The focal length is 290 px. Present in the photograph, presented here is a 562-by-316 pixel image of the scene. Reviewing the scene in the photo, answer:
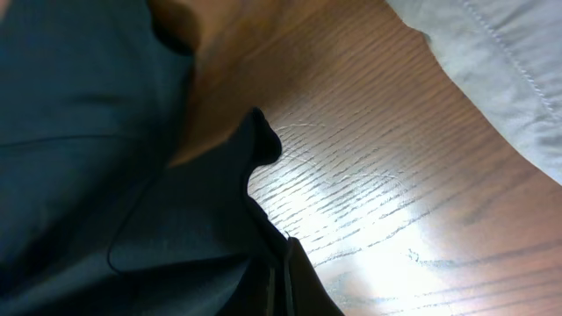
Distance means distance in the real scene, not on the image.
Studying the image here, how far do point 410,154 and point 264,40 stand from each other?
0.393ft

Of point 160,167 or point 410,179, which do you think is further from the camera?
point 160,167

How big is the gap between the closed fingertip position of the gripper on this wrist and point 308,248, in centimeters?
14.3

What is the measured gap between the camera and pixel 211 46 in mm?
179

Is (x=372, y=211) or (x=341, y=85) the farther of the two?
(x=372, y=211)

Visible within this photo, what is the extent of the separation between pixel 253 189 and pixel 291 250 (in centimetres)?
13.2

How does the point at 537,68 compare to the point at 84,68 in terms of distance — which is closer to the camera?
the point at 537,68

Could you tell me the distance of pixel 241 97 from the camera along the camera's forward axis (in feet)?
0.621

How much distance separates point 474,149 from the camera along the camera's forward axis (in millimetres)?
182

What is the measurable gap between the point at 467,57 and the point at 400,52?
34 millimetres

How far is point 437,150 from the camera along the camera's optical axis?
185 mm

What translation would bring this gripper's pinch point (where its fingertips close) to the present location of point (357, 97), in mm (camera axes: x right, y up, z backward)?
(50, 72, -84)

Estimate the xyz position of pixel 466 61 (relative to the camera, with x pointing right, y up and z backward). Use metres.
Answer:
(0.103, 0.052, -0.154)

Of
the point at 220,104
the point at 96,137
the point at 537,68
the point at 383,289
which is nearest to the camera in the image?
the point at 537,68

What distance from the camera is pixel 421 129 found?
18.1 centimetres

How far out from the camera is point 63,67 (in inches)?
7.68

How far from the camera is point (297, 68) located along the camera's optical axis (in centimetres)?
17.7

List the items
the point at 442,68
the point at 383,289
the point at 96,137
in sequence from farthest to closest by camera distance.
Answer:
1. the point at 383,289
2. the point at 96,137
3. the point at 442,68

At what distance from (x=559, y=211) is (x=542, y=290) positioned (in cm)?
7.1

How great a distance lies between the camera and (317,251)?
230 millimetres

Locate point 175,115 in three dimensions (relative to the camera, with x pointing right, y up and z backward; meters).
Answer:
(-0.073, 0.029, -0.201)

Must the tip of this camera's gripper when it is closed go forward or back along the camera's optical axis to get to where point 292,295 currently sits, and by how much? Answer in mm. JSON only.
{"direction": "back", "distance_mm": 32}

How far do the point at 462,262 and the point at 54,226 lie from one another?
34.7 cm

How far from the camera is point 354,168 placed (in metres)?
0.198

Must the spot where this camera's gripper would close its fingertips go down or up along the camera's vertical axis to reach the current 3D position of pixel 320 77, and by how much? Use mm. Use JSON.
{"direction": "up", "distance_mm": 84}

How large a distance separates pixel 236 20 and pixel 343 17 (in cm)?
6.3

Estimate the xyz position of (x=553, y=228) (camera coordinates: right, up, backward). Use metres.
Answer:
(0.190, -0.050, -0.196)
